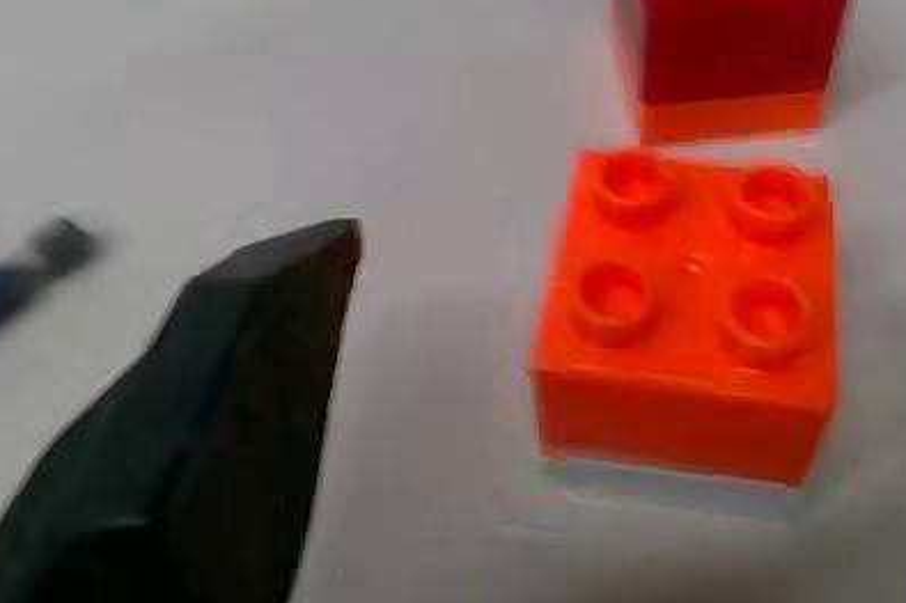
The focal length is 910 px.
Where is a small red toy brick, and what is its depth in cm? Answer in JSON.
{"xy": [686, 342], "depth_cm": 9.8}
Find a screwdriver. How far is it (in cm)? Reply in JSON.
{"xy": [3, 290], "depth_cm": 12.9}
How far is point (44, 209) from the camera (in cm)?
14.1
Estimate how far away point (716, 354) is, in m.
0.098
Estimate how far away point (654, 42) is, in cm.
13.3
